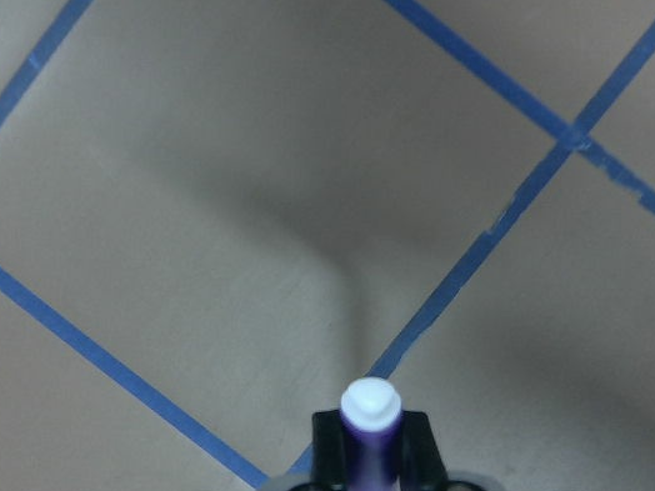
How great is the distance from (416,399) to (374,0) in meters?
0.20

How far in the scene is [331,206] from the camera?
29.8cm

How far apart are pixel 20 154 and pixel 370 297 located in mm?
196

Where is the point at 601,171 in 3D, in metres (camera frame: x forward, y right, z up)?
(0.293, 0.139, 0.037)

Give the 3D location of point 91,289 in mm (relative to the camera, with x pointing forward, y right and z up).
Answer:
(303, -123, -23)

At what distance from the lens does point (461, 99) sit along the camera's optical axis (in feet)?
0.96

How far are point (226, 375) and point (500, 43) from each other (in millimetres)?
220

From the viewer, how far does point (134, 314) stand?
0.30 meters

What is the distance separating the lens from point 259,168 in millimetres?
297

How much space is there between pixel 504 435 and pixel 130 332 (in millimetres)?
203

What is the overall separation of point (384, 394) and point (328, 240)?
0.511 ft

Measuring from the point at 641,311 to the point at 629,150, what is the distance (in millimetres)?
82

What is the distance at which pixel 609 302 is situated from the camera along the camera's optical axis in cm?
29.8

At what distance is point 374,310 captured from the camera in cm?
30.1

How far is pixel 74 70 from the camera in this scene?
0.970 feet

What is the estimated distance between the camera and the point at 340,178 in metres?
0.30

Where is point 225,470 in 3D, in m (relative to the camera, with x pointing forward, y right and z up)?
(0.308, -0.054, -0.119)

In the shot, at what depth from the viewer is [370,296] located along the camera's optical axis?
30.0cm
